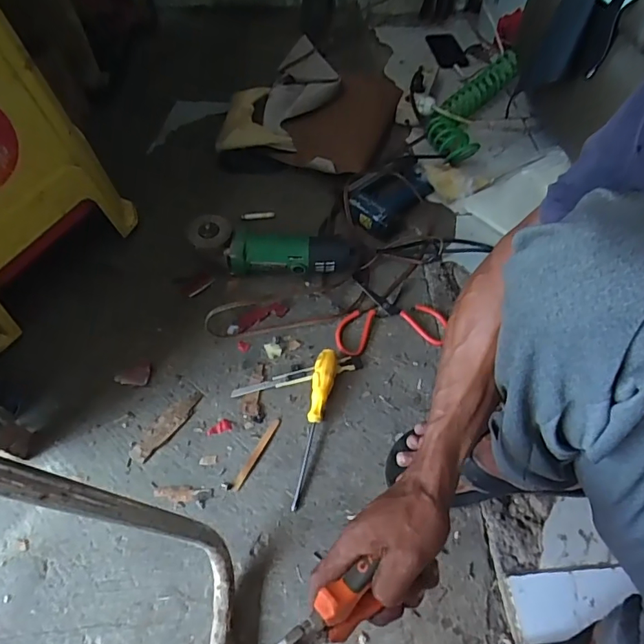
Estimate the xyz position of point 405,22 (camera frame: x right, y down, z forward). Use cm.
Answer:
(26.5, -95.2, 154.3)

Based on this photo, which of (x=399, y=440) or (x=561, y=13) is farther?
(x=561, y=13)

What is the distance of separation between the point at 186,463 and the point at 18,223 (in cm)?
39.8

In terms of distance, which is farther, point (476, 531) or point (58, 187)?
point (58, 187)

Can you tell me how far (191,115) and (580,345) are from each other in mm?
1008

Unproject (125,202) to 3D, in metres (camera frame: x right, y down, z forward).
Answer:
(-0.349, -0.212, 0.862)

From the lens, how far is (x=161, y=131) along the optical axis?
109.2 centimetres

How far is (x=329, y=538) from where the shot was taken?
594mm

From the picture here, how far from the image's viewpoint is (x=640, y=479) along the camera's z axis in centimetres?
38.3

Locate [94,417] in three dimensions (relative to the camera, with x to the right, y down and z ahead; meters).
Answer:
(-0.321, 0.135, 0.684)

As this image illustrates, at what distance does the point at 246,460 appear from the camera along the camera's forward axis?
0.647 metres

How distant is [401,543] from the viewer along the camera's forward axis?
36.4 cm

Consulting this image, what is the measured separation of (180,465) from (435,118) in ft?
2.799

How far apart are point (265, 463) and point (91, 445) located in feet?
0.774

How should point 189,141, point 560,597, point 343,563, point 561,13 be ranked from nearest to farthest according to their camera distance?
point 343,563 → point 560,597 → point 561,13 → point 189,141

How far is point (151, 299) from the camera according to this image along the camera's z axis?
0.779 m

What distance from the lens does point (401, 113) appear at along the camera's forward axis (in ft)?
3.626

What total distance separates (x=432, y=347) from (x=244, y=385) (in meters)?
0.296

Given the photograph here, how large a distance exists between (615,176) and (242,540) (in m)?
0.538

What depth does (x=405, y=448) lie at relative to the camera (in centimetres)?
64.8

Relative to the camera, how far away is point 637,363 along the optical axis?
0.854 feet

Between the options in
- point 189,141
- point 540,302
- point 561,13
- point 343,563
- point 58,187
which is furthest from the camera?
point 189,141

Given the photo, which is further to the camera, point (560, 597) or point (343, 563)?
point (560, 597)
